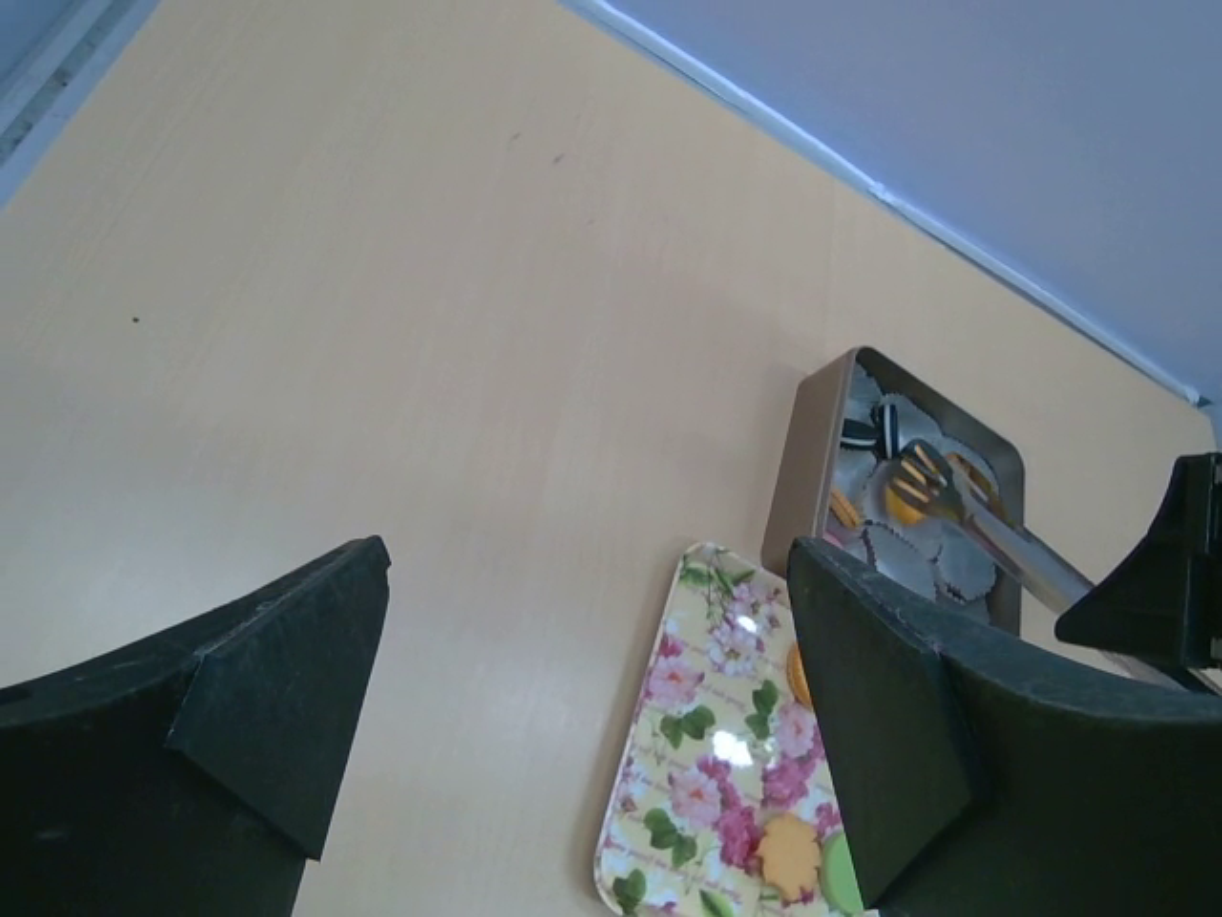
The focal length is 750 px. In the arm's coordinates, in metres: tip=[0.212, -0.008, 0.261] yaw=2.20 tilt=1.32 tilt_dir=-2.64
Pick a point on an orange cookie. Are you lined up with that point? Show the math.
Orange cookie: at (791, 858)
Spot straight below the gripper: (370, 685)
Error right in the image ≈ 0.234 m
Error up in the image ≈ -0.083 m
Image right, in the arm's axes = (cos(yaw), sin(yaw)) = (cos(2.20), sin(2.20)) = (-0.589, 0.808)
Image up, in the arm's axes = (-sin(yaw), cos(yaw)) = (-0.808, -0.589)
Move = error right × image right + error up × image up = 0.234 × (-0.589, 0.808) + (-0.083) × (-0.808, -0.589) = (-0.071, 0.238) m
Goal = tip + move = (0.212, -0.008) + (-0.071, 0.238) = (0.141, 0.230) m
Length of the move = √((-0.071)² + 0.238²) = 0.248 m
Lined up (within 0.02 m)? 0.248 ≥ 0.02, so no
